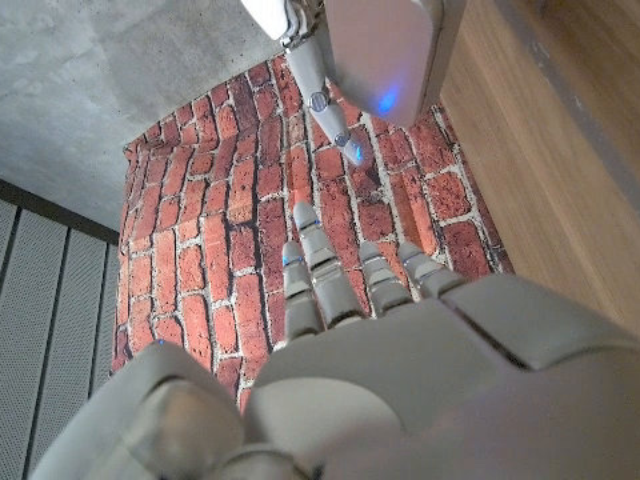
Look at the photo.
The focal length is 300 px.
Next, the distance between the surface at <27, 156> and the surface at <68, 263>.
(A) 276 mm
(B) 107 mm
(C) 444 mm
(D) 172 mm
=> (C) 444 mm
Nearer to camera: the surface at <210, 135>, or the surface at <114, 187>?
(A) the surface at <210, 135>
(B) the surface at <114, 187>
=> (A) the surface at <210, 135>
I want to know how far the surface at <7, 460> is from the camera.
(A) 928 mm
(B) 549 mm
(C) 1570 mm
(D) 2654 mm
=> (A) 928 mm
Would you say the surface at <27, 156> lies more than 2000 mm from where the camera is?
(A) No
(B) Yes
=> (A) No
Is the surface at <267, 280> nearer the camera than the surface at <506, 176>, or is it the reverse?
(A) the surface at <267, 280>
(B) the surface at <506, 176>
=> (B) the surface at <506, 176>
